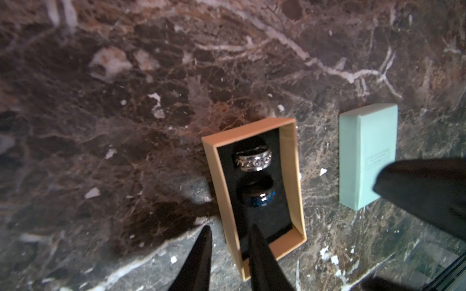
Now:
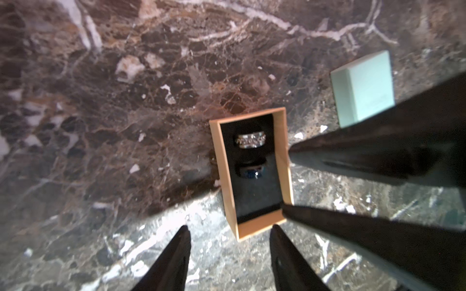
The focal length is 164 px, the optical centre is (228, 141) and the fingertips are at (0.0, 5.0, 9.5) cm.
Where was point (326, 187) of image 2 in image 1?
[315, 235]
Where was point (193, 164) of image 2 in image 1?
[173, 196]
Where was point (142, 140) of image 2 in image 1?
[111, 158]
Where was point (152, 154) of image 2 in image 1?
[121, 177]
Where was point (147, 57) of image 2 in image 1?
[137, 54]
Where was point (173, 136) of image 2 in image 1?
[154, 158]
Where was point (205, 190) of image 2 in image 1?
[182, 228]
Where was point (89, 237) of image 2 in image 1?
[5, 281]
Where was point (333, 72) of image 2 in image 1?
[342, 115]
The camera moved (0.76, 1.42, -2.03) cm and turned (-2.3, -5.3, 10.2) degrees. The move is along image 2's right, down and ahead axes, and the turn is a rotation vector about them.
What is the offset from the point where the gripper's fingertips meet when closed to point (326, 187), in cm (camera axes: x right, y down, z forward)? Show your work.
Match in image 1: (315, 235)
Lens distortion: small, but non-square pixels can throw off triangulation
Depth ≈ 16.4 cm
Right of the camera ≈ 9.9 cm
Down from the camera ≈ 4.3 cm
Offset = (right, down, depth) - fingertips = (9.9, 4.3, 16.4) - (0.0, 5.0, 9.5) = (9.9, -0.7, 6.9) cm
Between the fingers? no
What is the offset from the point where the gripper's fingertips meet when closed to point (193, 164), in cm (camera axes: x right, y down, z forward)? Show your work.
Match in image 1: (173, 196)
Lens distortion: small
With the camera's turn undone = (173, 196) rotated by (2.3, 5.3, -10.2) degrees = (199, 195)
Disparity in y = 195 - 164 = 31 px
Pixels from centre = 195 - 141 = 54 px
Depth = (focal length · move down - pixels from centre · move ahead) / disparity = (164 · 1.42 - 54 · (-2.03)) / 31 = (232.88 - (-109.62)) / 31 = 342.5 / 31 = 11.0 cm
Right of the camera = (x - centre x) · depth / focal length = (193 - 228) · 11.0 / 164 = -2.3 cm
Down from the camera = (y - centre y) · depth / focal length = (164 - 141) · 11.0 / 164 = 1.5 cm
Offset = (right, down, depth) - fingertips = (-2.3, 1.5, 11.0) - (0.0, 5.0, 9.5) = (-2.3, -3.5, 1.5) cm
Between the fingers? no
